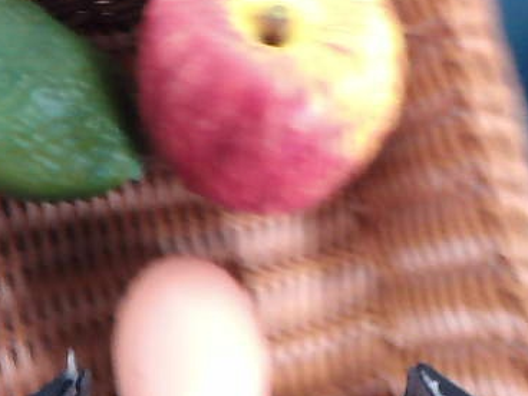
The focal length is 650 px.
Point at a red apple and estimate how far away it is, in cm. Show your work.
Pixel: (271, 58)
Edge pixels: (139, 62), (402, 86)
Span in pixels = √((402 - 139)² + (86 - 62)²) = 264 px
True span ≈ 6.7 cm
Depth = focal length · true span / span in pixels = 650 · 6.7 / 264 = 16.5 cm
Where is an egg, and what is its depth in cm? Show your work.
Pixel: (188, 352)
Edge pixels: (114, 365), (270, 365)
Span in pixels = 270 - 114 = 156 px
True span ≈ 4.5 cm
Depth = focal length · true span / span in pixels = 650 · 4.5 / 156 = 18.8 cm
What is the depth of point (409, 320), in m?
0.208
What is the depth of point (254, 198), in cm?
17.4
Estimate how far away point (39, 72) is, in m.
0.166
